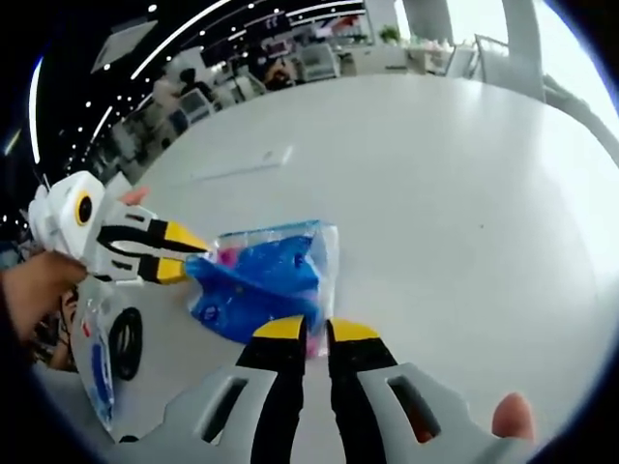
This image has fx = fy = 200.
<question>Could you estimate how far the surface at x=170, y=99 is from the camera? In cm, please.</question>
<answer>~199.3 cm</answer>
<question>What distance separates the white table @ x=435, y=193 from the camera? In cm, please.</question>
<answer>~19.2 cm</answer>
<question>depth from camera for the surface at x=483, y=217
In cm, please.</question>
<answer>~15.6 cm</answer>
